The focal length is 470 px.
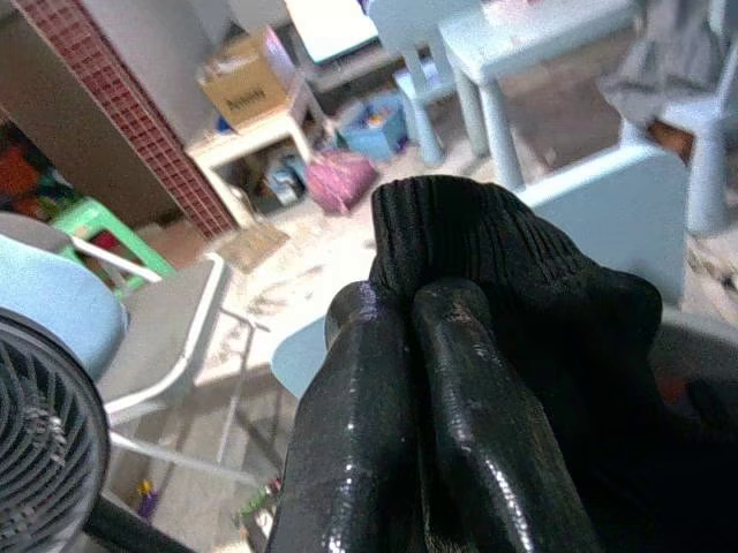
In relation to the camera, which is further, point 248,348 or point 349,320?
point 248,348

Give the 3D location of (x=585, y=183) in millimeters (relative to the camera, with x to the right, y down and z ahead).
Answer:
(172, -77, 375)

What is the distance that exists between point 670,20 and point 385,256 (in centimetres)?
113.5

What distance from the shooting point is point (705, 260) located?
100.6 centimetres

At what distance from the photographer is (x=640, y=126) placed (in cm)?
111.6

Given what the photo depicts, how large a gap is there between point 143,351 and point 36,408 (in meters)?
0.551

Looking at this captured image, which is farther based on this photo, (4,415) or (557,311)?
(4,415)

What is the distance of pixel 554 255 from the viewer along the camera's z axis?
0.119 metres

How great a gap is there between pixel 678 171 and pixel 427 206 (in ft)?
1.221

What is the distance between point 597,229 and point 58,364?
1.542 feet

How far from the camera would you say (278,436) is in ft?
3.769

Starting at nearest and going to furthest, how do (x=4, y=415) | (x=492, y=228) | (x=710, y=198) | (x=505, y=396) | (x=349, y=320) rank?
(x=505, y=396), (x=349, y=320), (x=492, y=228), (x=4, y=415), (x=710, y=198)

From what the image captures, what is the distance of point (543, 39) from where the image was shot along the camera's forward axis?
110.1 centimetres

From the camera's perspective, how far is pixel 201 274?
102.8 cm

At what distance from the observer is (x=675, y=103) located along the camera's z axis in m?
1.005

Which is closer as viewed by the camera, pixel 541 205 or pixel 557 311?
pixel 557 311

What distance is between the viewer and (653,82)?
1.037 metres

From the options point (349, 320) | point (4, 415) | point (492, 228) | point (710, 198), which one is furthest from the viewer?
point (710, 198)

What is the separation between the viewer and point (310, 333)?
15.80 inches

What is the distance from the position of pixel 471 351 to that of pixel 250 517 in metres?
0.913

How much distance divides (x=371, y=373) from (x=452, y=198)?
57 millimetres

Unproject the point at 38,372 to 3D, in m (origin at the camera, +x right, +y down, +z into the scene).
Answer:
(-0.274, 0.077, 0.380)

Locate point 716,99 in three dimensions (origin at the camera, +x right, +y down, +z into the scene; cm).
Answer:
(68.9, -36.0, 92.4)
